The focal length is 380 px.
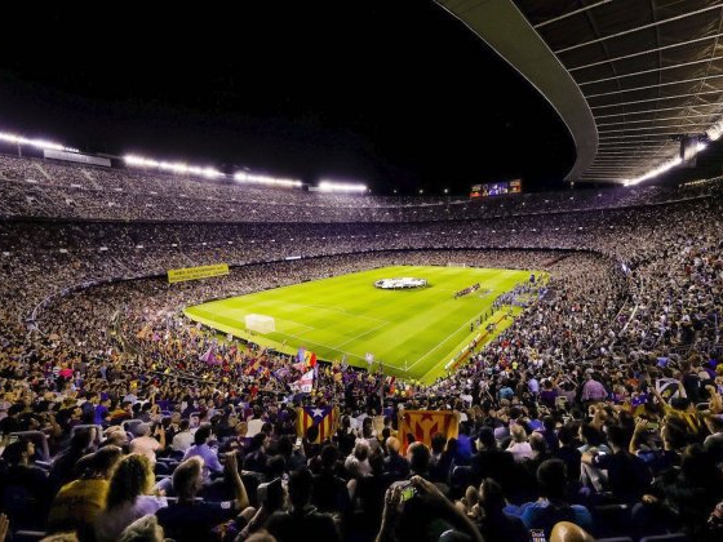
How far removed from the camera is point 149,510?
3.11 metres

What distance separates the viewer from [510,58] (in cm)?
1027

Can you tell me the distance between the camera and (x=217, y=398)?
12.3 m

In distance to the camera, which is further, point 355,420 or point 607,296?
point 607,296

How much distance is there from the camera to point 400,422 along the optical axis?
693cm

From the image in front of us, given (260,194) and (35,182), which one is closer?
(35,182)

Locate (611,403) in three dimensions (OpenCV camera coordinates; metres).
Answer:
(5.42, 2.87, 8.04)

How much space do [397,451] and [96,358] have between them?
1903cm

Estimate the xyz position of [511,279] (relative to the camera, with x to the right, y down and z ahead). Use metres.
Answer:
(20.11, 1.13, 49.79)

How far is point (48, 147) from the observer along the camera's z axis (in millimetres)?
52920

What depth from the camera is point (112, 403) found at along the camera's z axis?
9613mm

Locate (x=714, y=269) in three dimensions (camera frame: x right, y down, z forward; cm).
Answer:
(1991, -10, 2079)

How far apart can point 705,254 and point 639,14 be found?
2404 centimetres

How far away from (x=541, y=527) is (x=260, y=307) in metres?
38.0

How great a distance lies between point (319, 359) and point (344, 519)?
21672 millimetres

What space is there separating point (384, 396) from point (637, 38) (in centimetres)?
1468

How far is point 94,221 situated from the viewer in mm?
44273

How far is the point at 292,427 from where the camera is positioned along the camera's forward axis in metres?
8.64

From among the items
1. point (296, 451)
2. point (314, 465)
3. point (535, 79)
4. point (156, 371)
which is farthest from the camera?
point (156, 371)

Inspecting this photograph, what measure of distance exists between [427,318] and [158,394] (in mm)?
23706

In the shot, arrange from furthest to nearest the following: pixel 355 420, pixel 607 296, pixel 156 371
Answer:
pixel 607 296 > pixel 156 371 > pixel 355 420

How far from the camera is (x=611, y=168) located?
2898 centimetres

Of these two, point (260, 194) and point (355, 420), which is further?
point (260, 194)
